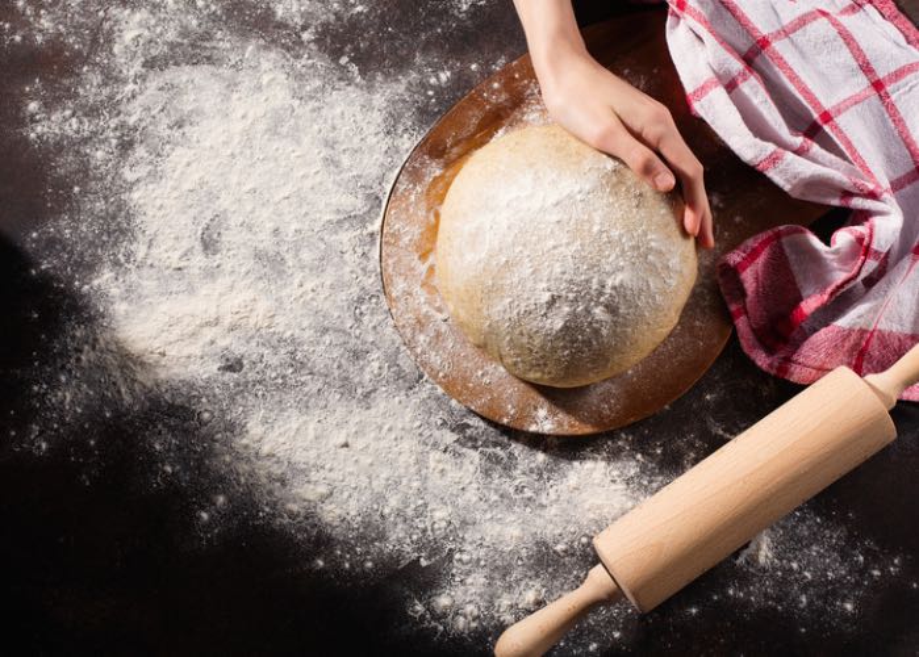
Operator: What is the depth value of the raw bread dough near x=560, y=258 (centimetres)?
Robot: I'd say 75.9 centimetres.
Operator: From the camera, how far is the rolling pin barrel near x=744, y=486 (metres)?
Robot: It's roughly 0.753 metres from the lens.
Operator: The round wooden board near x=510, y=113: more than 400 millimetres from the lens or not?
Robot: yes
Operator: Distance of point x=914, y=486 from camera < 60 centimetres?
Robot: no
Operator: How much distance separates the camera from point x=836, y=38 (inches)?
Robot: Point x=836, y=38 sits about 32.3 inches away.
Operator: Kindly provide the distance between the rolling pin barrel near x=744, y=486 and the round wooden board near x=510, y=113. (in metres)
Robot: Just about 0.353 metres.
